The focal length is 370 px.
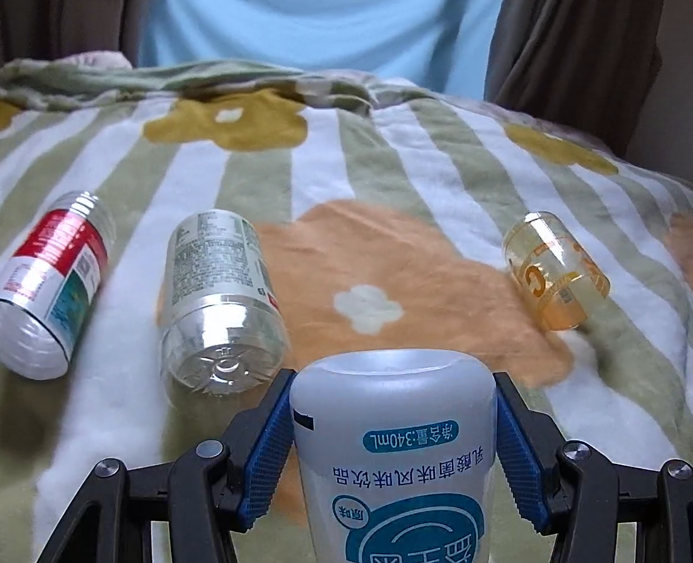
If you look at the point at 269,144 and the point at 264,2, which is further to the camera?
the point at 264,2

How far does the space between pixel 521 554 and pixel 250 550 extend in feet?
0.38

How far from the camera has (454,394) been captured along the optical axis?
0.08 metres

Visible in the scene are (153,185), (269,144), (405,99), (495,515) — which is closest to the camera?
(495,515)

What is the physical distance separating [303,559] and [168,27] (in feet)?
3.97

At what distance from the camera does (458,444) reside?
77 mm

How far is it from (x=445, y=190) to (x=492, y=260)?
0.436 ft

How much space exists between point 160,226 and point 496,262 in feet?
0.94

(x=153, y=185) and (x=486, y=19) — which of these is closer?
(x=153, y=185)

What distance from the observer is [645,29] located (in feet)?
2.32

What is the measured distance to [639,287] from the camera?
0.30 meters

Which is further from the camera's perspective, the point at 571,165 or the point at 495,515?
the point at 571,165

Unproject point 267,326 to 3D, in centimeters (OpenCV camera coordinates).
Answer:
(-3.5, 2.0, 16.2)

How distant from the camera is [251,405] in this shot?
0.17 meters

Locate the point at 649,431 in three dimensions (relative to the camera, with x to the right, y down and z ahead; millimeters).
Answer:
(182, 94, 158)

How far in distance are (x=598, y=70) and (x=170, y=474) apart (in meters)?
1.38

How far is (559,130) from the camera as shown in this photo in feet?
2.79

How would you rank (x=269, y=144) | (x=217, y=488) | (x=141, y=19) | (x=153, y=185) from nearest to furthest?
(x=217, y=488) < (x=153, y=185) < (x=269, y=144) < (x=141, y=19)

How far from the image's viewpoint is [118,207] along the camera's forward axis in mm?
299

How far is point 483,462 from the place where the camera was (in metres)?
0.08

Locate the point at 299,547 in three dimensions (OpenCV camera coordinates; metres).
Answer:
(-0.023, 0.107, 0.123)

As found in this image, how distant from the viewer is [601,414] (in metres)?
0.18

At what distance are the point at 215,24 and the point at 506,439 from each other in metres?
1.17
